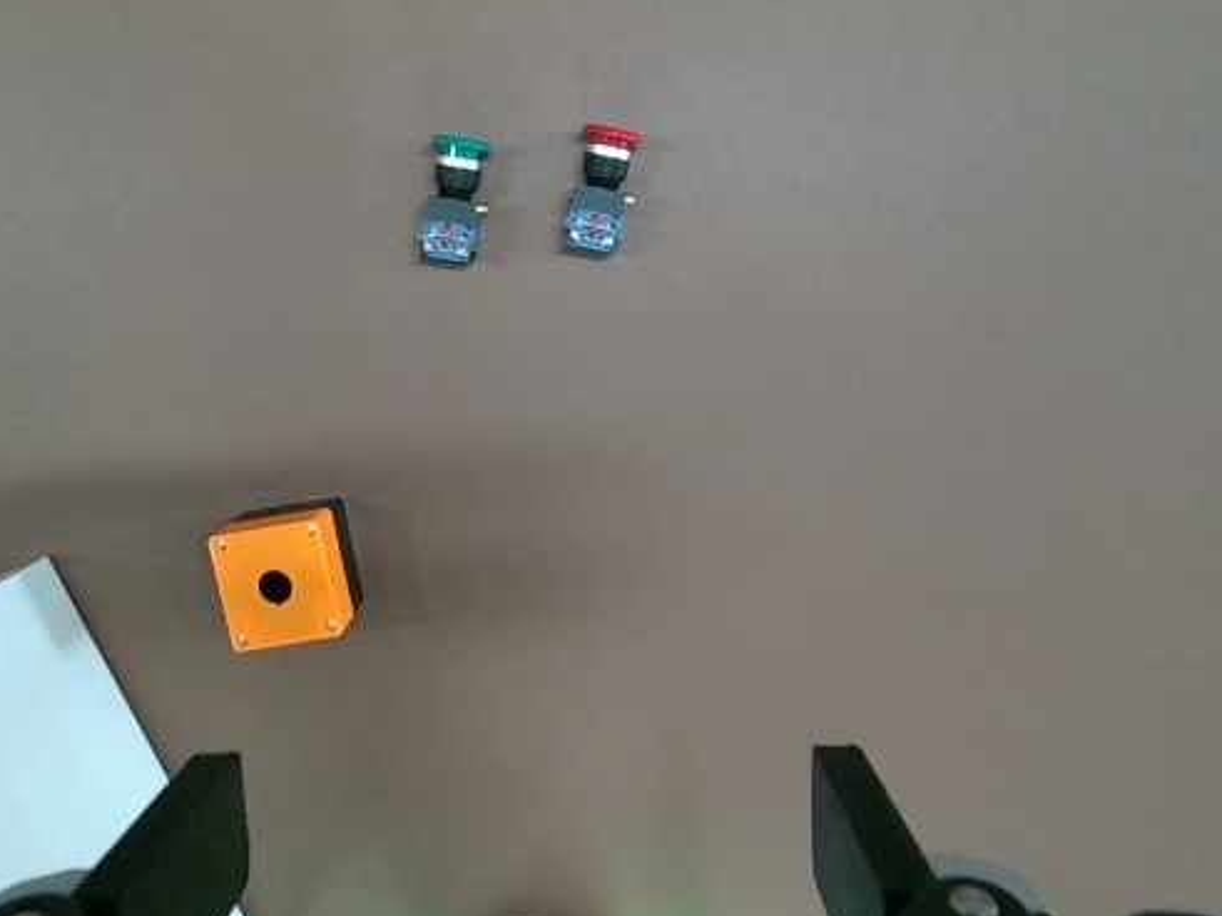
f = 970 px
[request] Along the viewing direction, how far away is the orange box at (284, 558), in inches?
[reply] ~23.8 in
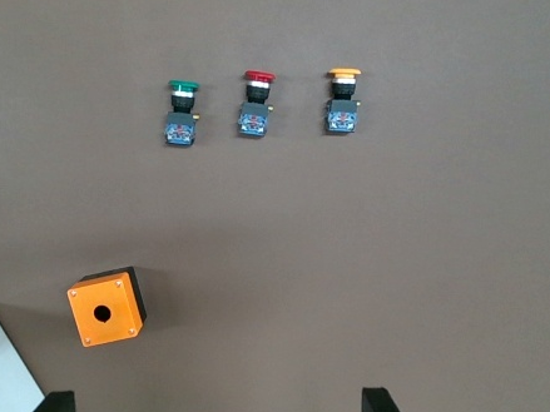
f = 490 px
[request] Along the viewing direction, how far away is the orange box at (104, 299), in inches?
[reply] ~23.7 in
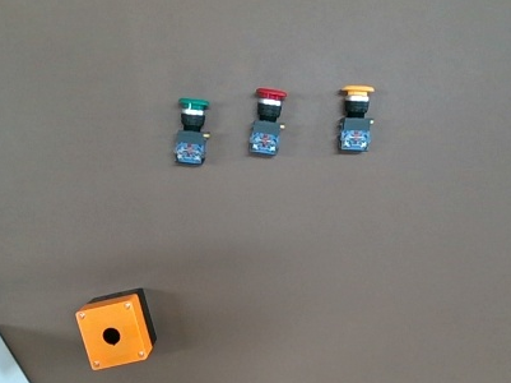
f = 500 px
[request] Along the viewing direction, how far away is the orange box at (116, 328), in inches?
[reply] ~23.7 in
